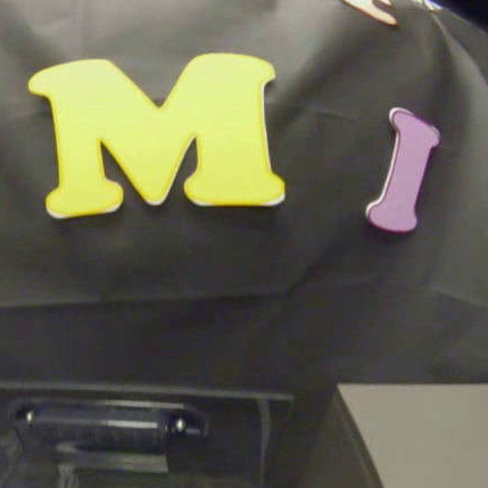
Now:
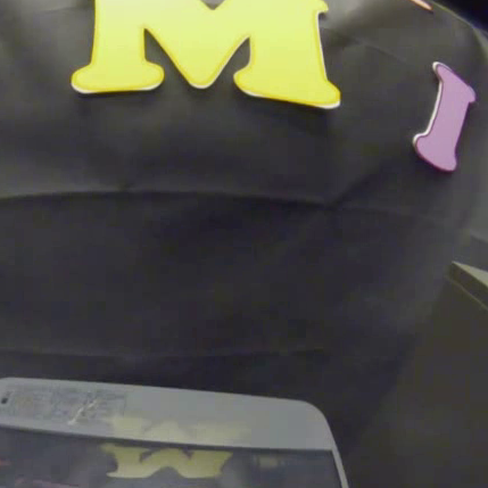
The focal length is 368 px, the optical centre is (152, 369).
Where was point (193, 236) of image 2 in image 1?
[167, 331]
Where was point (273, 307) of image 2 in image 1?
[243, 381]
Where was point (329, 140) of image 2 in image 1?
[278, 234]
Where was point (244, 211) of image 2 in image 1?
[207, 307]
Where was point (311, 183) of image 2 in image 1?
[265, 276]
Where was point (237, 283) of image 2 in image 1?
[208, 365]
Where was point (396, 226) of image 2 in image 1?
[352, 299]
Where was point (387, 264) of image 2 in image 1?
[345, 333]
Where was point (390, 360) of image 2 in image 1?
hidden
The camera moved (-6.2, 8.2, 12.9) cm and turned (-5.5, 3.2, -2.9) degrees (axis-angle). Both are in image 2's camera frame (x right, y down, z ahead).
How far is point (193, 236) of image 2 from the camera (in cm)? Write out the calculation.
In image 1: (167, 331)
Lens distortion: too large to triangulate
Depth ≈ 47.9 cm
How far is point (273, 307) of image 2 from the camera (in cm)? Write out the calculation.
In image 1: (243, 381)
Lens distortion: too large to triangulate
Depth ≈ 56.5 cm
